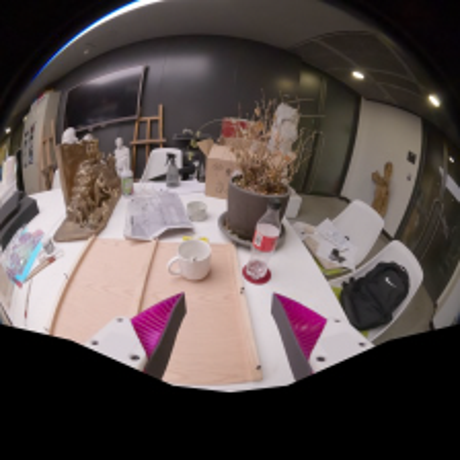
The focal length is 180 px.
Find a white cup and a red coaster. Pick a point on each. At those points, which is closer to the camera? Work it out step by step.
White cup: pixel (198, 265), depth ≈ 43.7 cm
Red coaster: pixel (267, 276), depth ≈ 53.1 cm
Compare the depths: 43.7 < 53.1
Closer to the camera: white cup
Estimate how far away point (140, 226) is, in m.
0.653
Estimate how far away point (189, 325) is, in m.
0.367
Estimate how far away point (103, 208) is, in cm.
65.5
